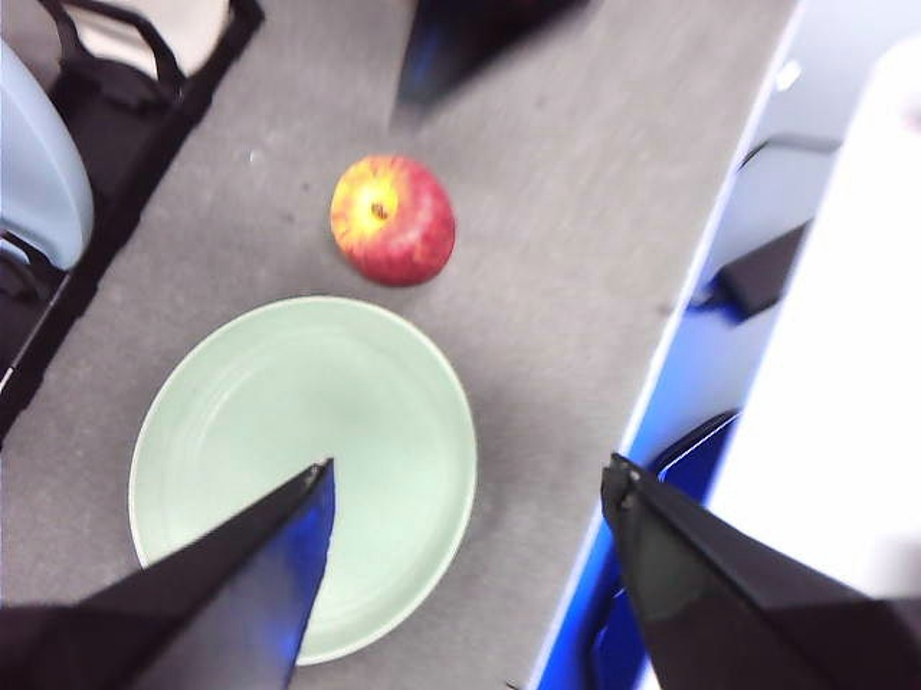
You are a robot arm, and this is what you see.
Input: Would a leftward move of the gripper carry it away from the apple?
A) No B) Yes
Output: A
Input: Should the green plate at [308, 380] be slid right or left to be centred horizontally, assuming the camera doesn't move?
A) right B) left
Output: A
Input: Which vertical direction, in this photo, should the gripper move to put distance between itself and the apple?
A) down B) up
Output: A
Input: To bring the apple over to the green plate at [308, 380], does the robot need to move it down or up in the image?
A) up B) down
Output: B
